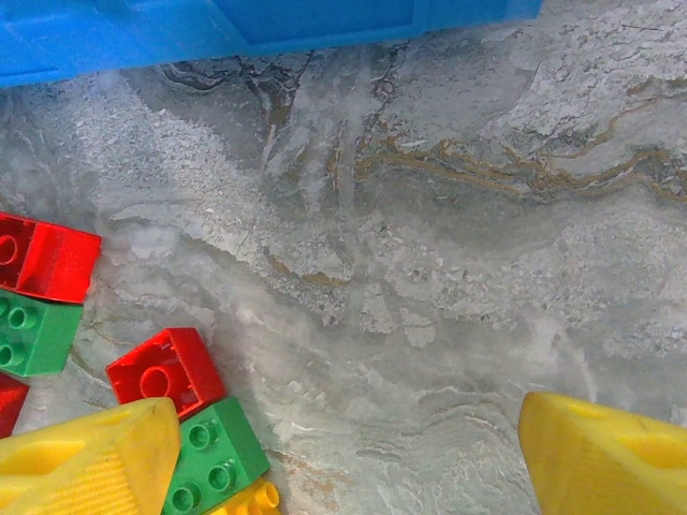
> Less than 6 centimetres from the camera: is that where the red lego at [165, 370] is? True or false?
False.
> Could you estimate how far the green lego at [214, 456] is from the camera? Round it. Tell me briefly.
The green lego at [214, 456] is at a depth of 15 centimetres.
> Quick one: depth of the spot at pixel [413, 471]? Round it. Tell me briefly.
The spot at pixel [413, 471] appears at a camera distance of 16 centimetres.
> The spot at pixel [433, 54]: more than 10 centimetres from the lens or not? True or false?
True.
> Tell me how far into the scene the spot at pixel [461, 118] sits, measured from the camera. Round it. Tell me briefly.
The camera sees the spot at pixel [461, 118] at a depth of 17 centimetres.
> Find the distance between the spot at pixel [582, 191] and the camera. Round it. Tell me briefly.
In this image, the depth of the spot at pixel [582, 191] is roughly 16 centimetres.
